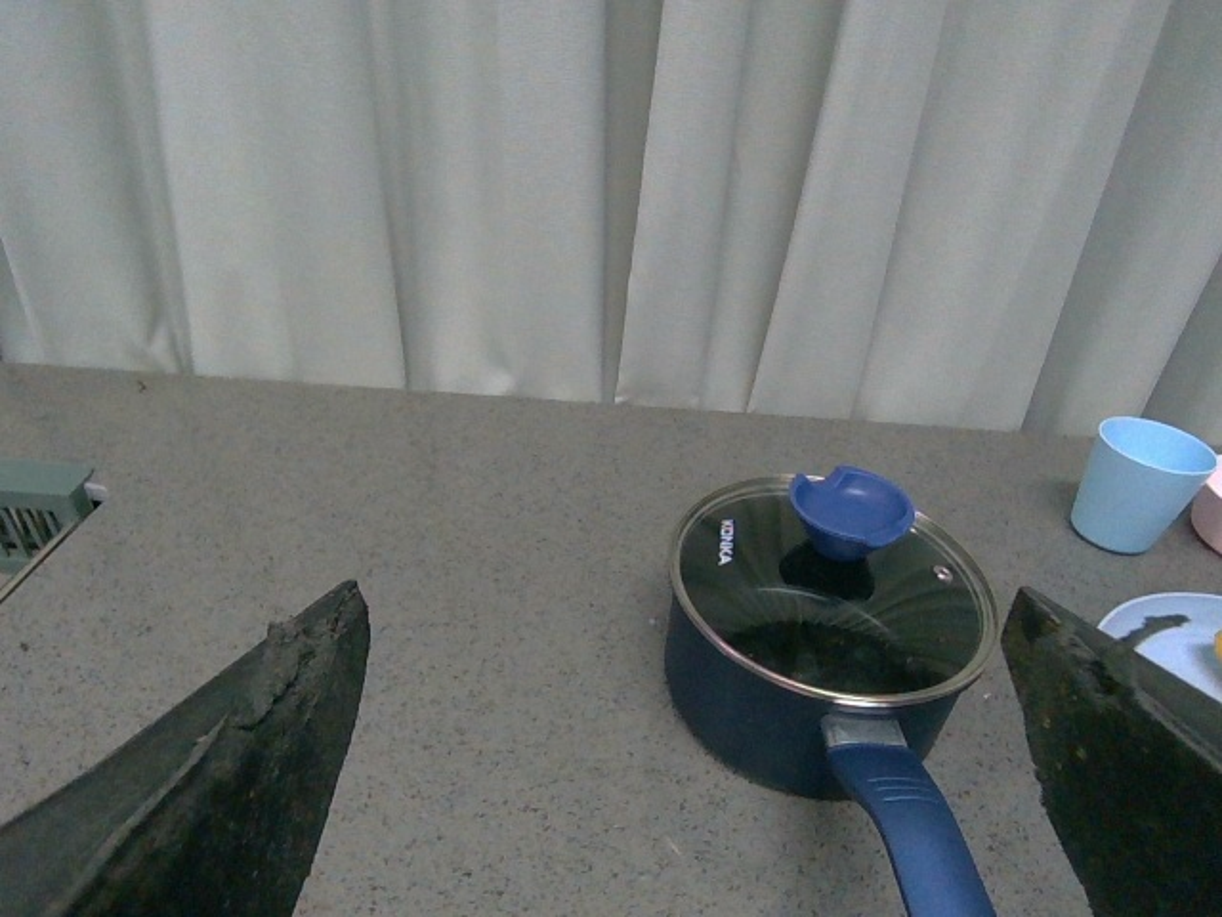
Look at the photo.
- After a horizontal flip (left swapped with right), which half of the image would the cup be in, left or right?
- Left
- To slide the cup toward the centre of the photo, which side of it should I push, right or left?
- Right
